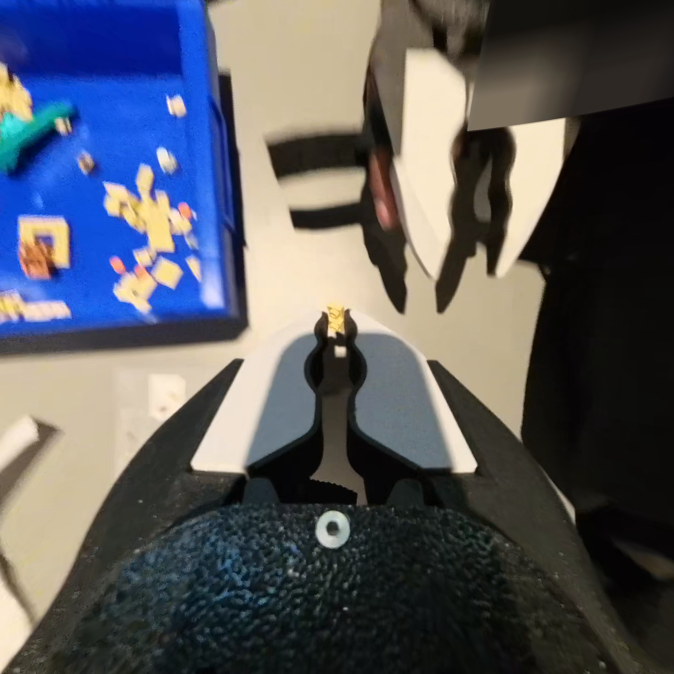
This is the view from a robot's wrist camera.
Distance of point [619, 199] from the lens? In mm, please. 190 mm
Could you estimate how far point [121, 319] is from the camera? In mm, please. 157 mm
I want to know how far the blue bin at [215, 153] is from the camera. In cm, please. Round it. 18 cm
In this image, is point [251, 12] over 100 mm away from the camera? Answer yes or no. yes
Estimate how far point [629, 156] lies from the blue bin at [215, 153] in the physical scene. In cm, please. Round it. 27 cm
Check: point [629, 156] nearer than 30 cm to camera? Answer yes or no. yes
